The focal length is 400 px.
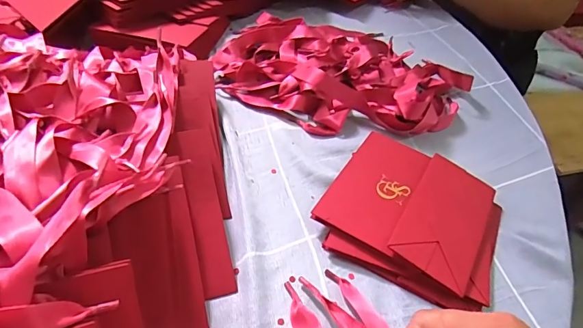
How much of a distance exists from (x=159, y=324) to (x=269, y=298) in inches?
3.44

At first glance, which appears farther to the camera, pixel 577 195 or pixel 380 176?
pixel 577 195

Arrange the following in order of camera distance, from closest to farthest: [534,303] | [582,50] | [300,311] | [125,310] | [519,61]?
[125,310], [300,311], [534,303], [519,61], [582,50]

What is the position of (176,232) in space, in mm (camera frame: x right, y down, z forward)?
(-84, 50, 289)

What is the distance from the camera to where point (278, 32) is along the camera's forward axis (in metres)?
0.549

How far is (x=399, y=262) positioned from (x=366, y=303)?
43mm

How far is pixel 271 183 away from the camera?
1.314ft

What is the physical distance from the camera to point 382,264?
32.9 cm

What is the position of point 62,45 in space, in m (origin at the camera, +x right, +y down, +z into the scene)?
(-0.306, -0.159, 0.528)

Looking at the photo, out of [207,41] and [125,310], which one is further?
[207,41]

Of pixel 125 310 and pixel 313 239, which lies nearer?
pixel 125 310

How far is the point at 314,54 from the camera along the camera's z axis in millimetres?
510

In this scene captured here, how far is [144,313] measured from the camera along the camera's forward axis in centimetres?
25.3

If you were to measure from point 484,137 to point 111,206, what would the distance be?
422 millimetres

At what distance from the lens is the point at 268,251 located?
0.342 meters

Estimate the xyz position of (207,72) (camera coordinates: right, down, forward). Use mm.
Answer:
(-95, -104, 447)

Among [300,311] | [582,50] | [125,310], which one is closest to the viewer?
[125,310]

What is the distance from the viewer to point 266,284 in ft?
1.049

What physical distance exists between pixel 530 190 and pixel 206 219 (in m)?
0.338

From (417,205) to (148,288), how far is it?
0.242 m

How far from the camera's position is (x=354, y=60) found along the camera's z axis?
1.644 ft

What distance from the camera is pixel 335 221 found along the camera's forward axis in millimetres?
345

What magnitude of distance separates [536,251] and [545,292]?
0.040 m
